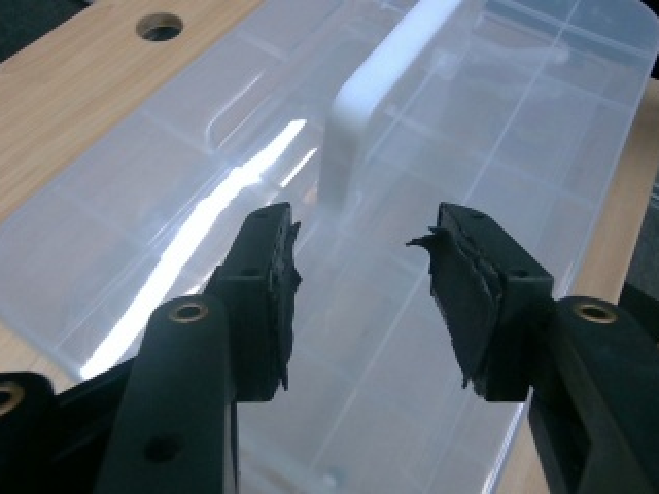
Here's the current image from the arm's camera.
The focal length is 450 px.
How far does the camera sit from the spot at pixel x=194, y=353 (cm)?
It's roughly 6.5 cm from the lens.
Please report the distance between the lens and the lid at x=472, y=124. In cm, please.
It's 43.2 cm away.
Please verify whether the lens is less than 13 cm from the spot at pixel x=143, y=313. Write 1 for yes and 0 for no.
0
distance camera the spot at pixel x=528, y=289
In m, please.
Roughly 0.077 m from the viewpoint.
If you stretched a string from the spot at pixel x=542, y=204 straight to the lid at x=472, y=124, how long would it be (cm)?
About 10.3 cm apart.
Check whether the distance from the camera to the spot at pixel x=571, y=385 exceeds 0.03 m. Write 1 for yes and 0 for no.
1
